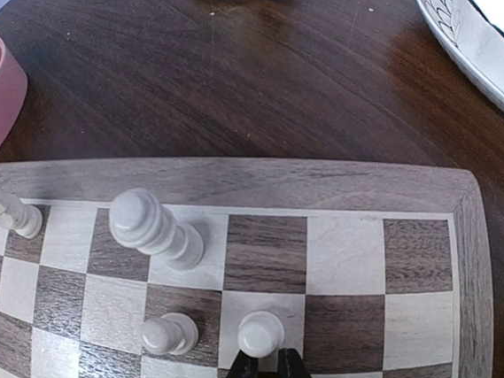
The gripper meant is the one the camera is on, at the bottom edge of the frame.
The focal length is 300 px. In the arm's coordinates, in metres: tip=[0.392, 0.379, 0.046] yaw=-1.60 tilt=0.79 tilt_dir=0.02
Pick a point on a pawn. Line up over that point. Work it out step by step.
Pawn: at (260, 332)
Spot straight below the gripper: (269, 360)
Gap right in the picture: about -0.001 m
Gap up in the picture: about 0.012 m
Picture right, in the arm's axes = (cos(yaw), sin(yaw)) = (cos(-1.60), sin(-1.60)) = (-0.029, -1.000)
Picture up, in the arm's axes = (-sin(yaw), cos(yaw)) = (1.000, -0.029)
Move = gap right * picture right + gap up * picture up = -0.001 * (-0.029, -1.000) + 0.012 * (1.000, -0.029) = (0.012, 0.001) m
Target = tip + move = (0.392, 0.379) + (0.012, 0.001) = (0.404, 0.380) m
Length of the move = sqrt(0.012^2 + 0.001^2) = 0.012 m
Lined up to begin with (within 0.02 m)? 0.012 < 0.02, so yes
